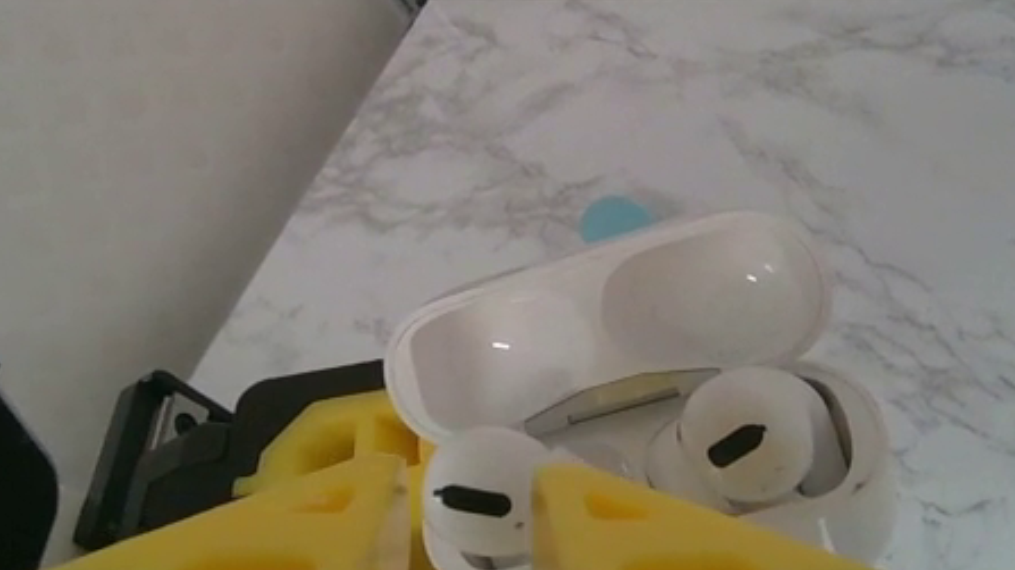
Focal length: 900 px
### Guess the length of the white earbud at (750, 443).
23 mm

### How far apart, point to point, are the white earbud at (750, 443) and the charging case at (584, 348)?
24 mm

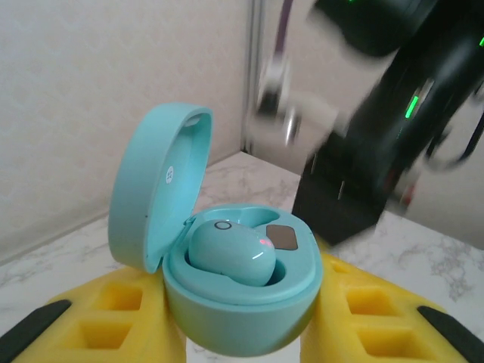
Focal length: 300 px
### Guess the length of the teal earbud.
20 mm

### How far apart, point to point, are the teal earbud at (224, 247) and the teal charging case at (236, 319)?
15 mm

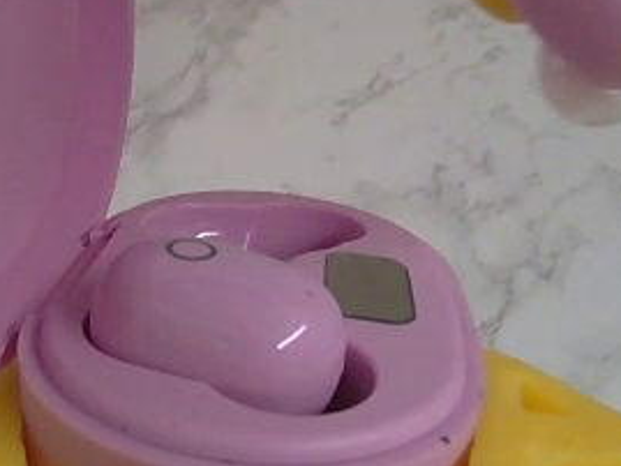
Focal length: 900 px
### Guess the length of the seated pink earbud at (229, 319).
20 mm

